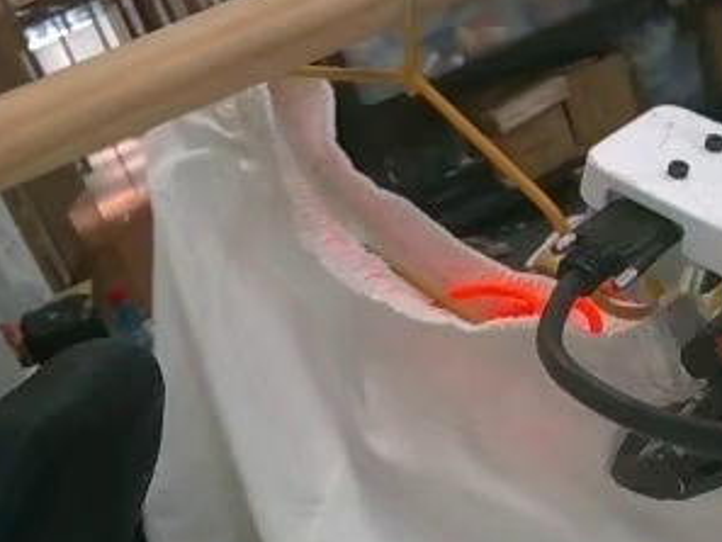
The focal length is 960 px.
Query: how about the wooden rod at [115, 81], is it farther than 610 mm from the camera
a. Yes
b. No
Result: b.
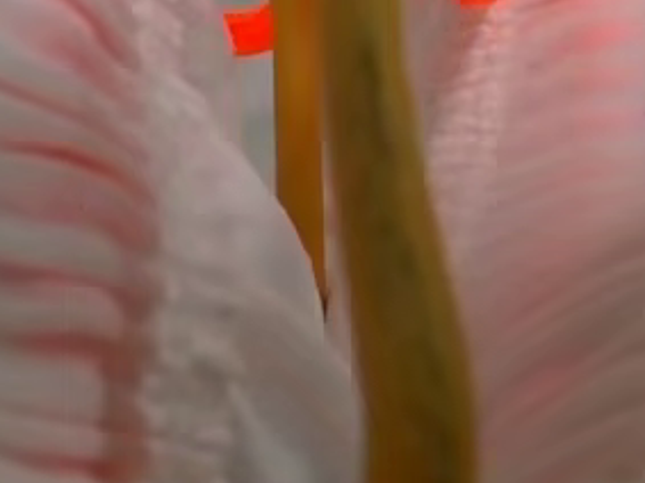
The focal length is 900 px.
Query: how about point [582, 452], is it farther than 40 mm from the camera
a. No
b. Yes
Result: b.
